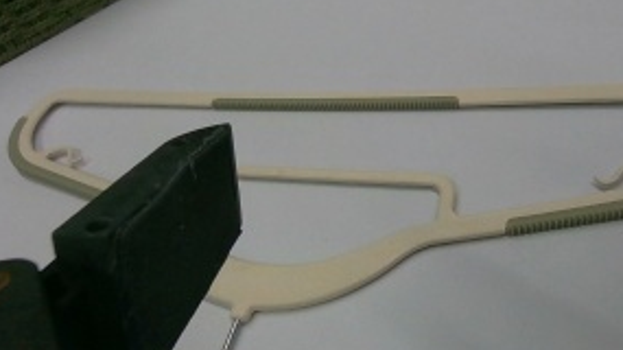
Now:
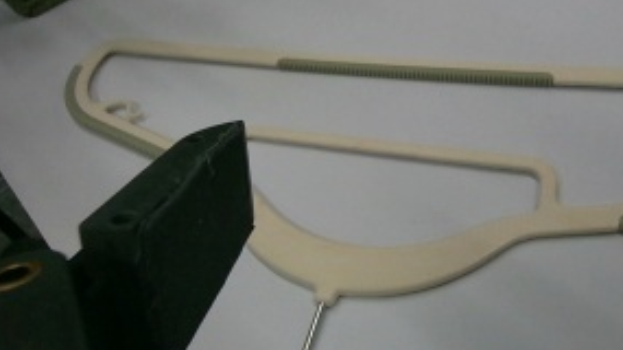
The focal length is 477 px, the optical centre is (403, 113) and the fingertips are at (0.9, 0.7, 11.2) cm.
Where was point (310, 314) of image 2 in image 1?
[226, 331]
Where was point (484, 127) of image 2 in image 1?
[394, 149]
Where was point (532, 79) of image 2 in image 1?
[439, 103]
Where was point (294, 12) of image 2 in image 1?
[230, 55]
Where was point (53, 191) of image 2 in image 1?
out of view
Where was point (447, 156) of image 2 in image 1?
[359, 177]
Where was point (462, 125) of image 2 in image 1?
[375, 149]
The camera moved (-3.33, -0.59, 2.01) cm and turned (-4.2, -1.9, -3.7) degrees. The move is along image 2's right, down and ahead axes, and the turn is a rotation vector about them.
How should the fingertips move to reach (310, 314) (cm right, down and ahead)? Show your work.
In image 1: (226, 331)
Lens distortion: small
Corrected for the turn = (226, 331) rotated by (4.2, 1.9, 3.7) degrees = (237, 277)
Shift in x = 237 - 310 = -73 px
Pixels from centre = 237 - 403 = -166 px
Depth = (focal length * move right - pixels from centre * move ahead) / shift = (477 * (-3.33) - (-166) * 2.01) / (-73) = (-1588.41 - (-333.66)) / (-73) = -1254.75 / (-73) = 17.2 cm
Right of the camera = (x - centre x) * depth / focal length = (310 - 403) * 17.2 / 477 = -3.4 cm
Down from the camera = (y - centre y) * depth / focal length = (314 - 113) * 17.2 / 477 = 7.2 cm
Offset = (right, down, depth) - fingertips = (-3.4, 7.2, 17.2) - (0.9, 0.7, 11.2) = (-4.3, 6.5, 6.0) cm
Between the fingers? no
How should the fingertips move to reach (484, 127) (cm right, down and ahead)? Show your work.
In image 1: (394, 149)
Lens distortion: small
Corrected for the turn = (394, 149) rotated by (4.2, 1.9, 3.7) degrees = (409, 114)
Shift in x = 409 - 484 = -75 px
Pixels from centre = 409 - 403 = 6 px
Depth = (focal length * move right - pixels from centre * move ahead) / shift = (477 * (-3.33) - 6 * 2.01) / (-75) = (-1588.41 - 12.06) / (-75) = -1600.47 / (-75) = 21.3 cm
Right of the camera = (x - centre x) * depth / focal length = (484 - 403) * 21.3 / 477 = 3.6 cm
Down from the camera = (y - centre y) * depth / focal length = (127 - 113) * 21.3 / 477 = 0.6 cm
Offset = (right, down, depth) - fingertips = (3.6, 0.6, 21.3) - (0.9, 0.7, 11.2) = (2.7, -0.1, 10.1) cm
Between the fingers? no
